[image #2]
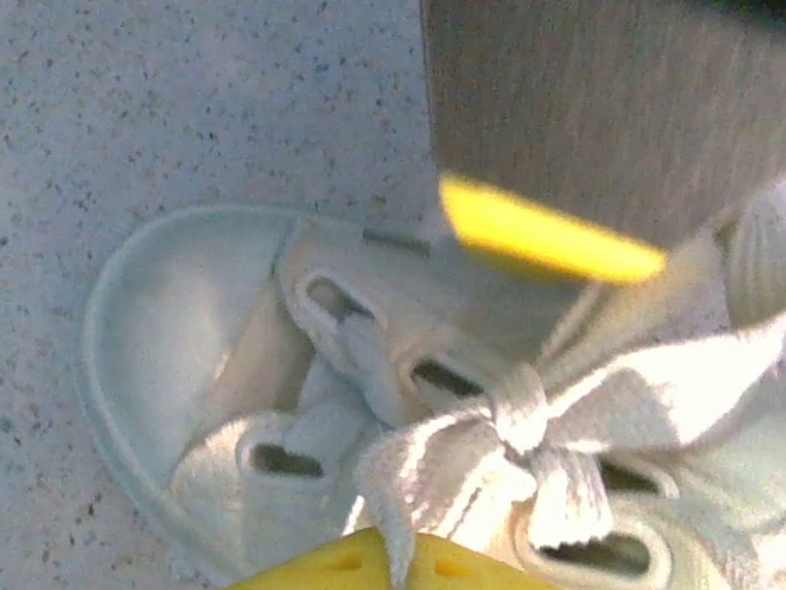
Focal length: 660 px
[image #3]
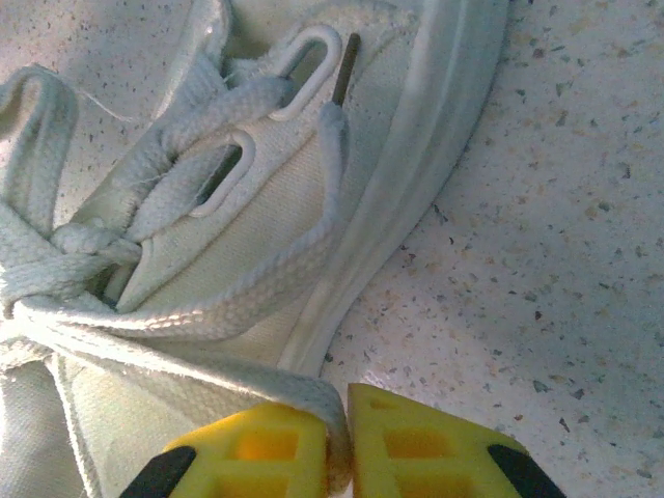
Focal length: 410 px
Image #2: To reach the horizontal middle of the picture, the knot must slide left.
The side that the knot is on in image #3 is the left.
